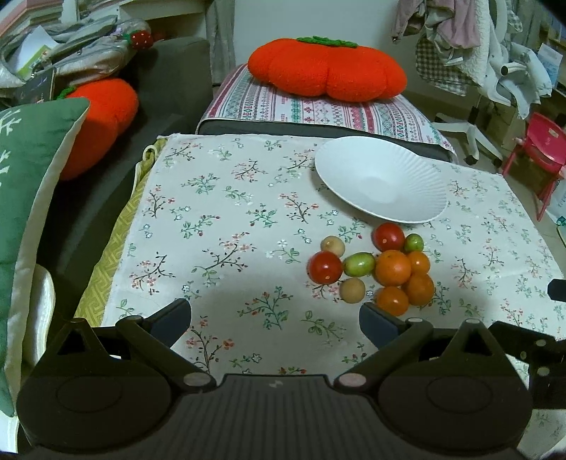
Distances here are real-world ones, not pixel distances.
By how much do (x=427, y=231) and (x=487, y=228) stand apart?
0.496 feet

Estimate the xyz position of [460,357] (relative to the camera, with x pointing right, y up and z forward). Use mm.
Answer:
(55, -34, 59)

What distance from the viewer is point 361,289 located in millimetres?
262

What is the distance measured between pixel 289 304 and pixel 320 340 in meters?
0.049

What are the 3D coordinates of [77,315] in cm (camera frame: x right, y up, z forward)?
(-24.5, -9.1, 24.9)

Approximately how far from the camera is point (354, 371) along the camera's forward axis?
0.064 metres

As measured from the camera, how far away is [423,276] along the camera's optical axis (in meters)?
0.257

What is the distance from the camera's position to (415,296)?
0.833 feet

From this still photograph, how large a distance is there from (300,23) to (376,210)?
6.027 feet

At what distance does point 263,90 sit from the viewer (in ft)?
1.681

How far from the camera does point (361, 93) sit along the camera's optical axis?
1.406 feet

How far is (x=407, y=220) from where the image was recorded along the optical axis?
30.6cm

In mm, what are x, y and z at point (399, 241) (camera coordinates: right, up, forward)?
(151, 1, 297)

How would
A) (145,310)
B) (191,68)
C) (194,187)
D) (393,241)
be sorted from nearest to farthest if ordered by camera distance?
(145,310)
(393,241)
(194,187)
(191,68)

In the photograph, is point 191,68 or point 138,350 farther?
point 191,68

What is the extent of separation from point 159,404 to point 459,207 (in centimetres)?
49.8

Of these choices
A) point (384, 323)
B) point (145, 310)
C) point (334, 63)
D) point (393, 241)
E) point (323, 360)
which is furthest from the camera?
point (334, 63)

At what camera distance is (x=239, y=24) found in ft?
4.705

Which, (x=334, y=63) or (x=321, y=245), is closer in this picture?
(x=321, y=245)

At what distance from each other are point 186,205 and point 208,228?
0.182 ft

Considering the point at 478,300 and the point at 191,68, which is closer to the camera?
the point at 478,300

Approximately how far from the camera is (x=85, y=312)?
24.8cm

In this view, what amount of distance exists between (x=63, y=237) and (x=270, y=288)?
0.284 meters
